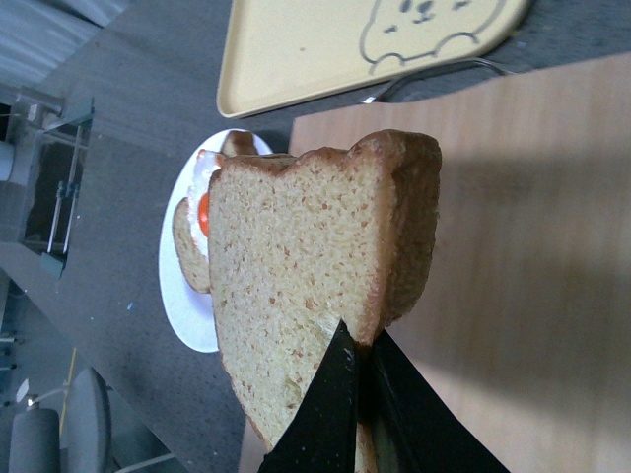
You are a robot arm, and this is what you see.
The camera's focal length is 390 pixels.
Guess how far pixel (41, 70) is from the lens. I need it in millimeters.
Depth: 1078 mm.
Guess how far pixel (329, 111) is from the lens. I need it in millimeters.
The camera is 284 mm from pixel (329, 111).
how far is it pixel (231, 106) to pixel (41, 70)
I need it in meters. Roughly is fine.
Just about 1.01 m.
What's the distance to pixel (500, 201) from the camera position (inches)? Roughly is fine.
Depth: 7 in.
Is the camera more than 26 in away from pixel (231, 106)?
no
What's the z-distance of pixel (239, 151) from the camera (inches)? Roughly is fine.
It's about 12 in away.
